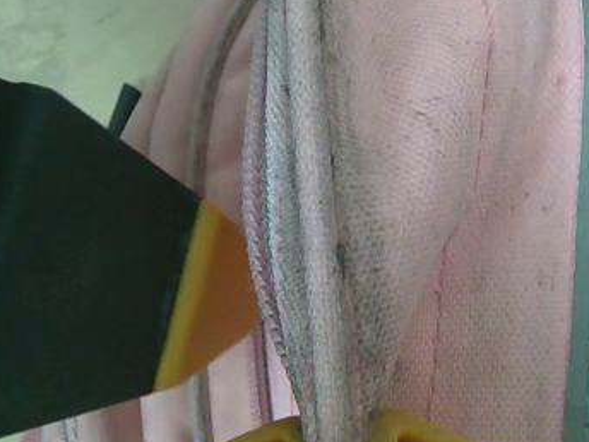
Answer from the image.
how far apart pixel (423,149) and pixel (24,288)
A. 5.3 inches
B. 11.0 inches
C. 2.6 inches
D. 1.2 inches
C.
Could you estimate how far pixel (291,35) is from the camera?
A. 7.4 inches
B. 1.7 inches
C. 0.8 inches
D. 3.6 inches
D.
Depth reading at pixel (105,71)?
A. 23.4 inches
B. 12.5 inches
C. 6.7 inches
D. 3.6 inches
B.
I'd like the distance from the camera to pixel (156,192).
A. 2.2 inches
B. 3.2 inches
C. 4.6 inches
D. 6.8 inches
C.
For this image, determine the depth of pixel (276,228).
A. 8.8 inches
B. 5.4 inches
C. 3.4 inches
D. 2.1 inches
C.
